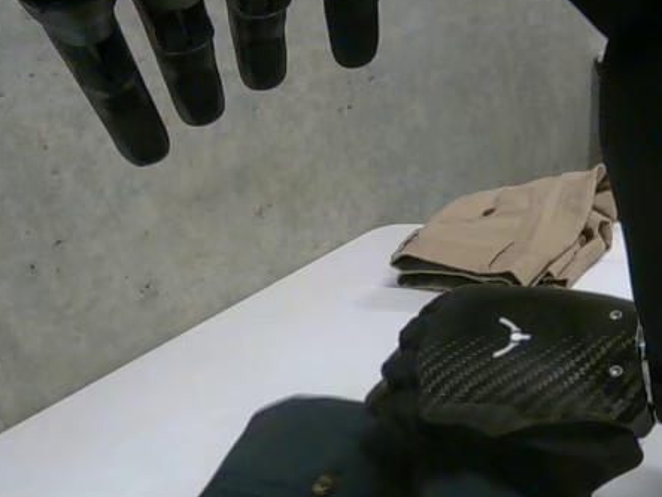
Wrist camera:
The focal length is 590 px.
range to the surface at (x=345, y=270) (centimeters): 84.8
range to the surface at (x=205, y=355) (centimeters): 69.1
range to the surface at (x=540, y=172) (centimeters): 145.6
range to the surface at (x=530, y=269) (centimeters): 58.0
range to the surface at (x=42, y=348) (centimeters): 67.7
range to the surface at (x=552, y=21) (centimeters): 145.5
